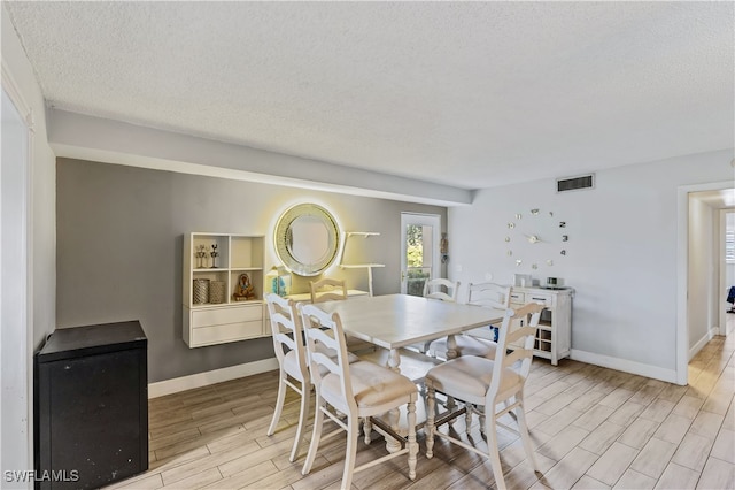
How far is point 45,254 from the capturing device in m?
2.24

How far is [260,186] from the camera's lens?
3816 mm

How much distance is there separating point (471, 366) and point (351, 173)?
2469 millimetres

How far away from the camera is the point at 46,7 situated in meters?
1.34

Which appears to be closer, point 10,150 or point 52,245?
point 10,150

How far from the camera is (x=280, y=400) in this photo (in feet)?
8.34

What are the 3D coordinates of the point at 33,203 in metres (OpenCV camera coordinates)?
(-1.79, -0.22, 1.83)

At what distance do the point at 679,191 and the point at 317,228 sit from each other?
12.7 feet

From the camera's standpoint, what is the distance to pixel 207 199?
348 cm

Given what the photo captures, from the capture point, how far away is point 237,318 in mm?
3363

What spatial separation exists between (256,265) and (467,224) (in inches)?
134

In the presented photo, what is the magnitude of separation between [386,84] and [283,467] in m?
2.42

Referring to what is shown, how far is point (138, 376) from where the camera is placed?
2104 mm

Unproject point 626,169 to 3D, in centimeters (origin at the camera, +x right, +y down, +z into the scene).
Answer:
(290, -84, 383)

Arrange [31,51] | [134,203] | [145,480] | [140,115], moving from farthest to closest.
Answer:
[134,203] → [140,115] → [145,480] → [31,51]

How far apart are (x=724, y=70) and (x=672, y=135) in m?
1.22

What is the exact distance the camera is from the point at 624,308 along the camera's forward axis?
3850mm

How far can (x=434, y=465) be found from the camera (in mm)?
2178

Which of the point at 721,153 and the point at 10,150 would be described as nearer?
the point at 10,150

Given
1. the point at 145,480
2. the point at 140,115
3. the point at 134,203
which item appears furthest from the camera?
the point at 134,203

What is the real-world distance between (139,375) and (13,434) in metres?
0.56

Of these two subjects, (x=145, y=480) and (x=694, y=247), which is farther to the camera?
(x=694, y=247)

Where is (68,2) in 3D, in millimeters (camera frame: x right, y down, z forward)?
(-1148, -927, 1312)
